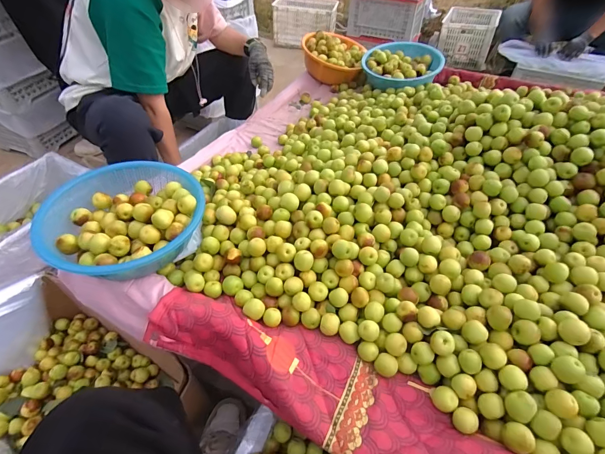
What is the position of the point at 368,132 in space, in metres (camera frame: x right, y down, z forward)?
(0.177, -0.253, 0.888)

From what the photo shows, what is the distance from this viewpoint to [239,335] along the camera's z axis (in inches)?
20.16

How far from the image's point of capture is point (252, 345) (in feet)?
1.653

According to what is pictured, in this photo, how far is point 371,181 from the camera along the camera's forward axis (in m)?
0.722

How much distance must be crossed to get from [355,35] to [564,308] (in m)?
2.298

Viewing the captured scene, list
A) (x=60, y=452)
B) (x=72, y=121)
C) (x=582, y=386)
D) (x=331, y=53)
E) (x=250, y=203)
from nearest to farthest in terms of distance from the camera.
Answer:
(x=60, y=452) → (x=582, y=386) → (x=250, y=203) → (x=72, y=121) → (x=331, y=53)

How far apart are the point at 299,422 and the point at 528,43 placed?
2.560 m

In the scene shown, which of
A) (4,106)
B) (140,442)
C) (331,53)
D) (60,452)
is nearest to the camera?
(60,452)

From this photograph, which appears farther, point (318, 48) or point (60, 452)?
point (318, 48)

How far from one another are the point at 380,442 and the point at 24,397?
2.663 feet

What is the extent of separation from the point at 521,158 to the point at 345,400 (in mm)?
611

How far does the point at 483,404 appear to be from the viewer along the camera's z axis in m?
0.456

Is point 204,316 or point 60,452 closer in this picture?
point 60,452

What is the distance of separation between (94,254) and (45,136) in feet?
4.453

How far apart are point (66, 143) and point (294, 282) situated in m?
1.612

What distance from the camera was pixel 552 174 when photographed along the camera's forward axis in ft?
2.221

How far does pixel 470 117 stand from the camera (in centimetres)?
77.2

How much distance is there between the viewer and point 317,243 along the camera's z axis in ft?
1.946

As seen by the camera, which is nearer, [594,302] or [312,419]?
[312,419]

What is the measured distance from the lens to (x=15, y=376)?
2.628 ft

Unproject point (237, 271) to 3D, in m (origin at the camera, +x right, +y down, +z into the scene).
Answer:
(-0.123, 0.084, 0.629)

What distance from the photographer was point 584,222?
621mm

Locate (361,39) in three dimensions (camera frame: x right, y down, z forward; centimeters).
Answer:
(39.6, -126.3, 224.1)
